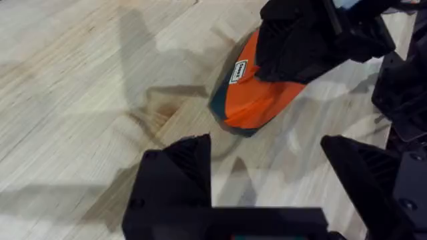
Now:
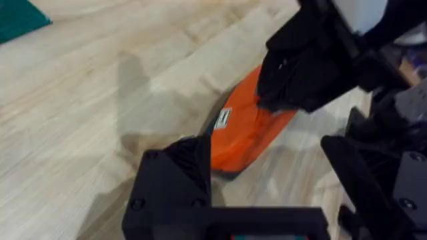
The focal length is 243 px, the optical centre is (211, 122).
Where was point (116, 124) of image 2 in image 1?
[125, 84]
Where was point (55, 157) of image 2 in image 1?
[67, 121]
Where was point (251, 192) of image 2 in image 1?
[271, 147]
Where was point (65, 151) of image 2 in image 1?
[76, 115]
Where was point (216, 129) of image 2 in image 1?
[232, 83]
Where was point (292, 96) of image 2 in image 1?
moved
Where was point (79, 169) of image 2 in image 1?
[93, 133]
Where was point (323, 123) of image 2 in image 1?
[351, 70]
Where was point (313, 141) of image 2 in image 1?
[340, 90]
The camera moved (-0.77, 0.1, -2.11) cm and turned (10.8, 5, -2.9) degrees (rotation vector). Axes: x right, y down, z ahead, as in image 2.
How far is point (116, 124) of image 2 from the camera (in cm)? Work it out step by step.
In image 1: (125, 84)
Lens distortion: small
With the camera's turn undone = (125, 84) rotated by (-10.8, -5, 2.9) degrees = (103, 125)
Parallax in x = 103 - 116 = -13 px
Pixels from centre = 103 - 211 = -108 px
Depth = (focal length * move right - pixels from centre * move ahead) / parallax = (243 * (-0.77) - (-108) * (-2.11)) / (-13) = (-187.11 - 227.88) / (-13) = -414.99 / (-13) = 31.9 cm
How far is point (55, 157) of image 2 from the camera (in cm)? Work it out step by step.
In image 1: (67, 121)
Lens distortion: small
With the camera's turn undone = (67, 121) rotated by (-10.8, -5, 2.9) degrees = (33, 160)
Parallax in x = 33 - 55 = -22 px
Pixels from centre = 33 - 211 = -178 px
Depth = (focal length * move right - pixels from centre * move ahead) / parallax = (243 * (-0.77) - (-178) * (-2.11)) / (-22) = (-187.11 - 375.58) / (-22) = -562.69 / (-22) = 25.6 cm
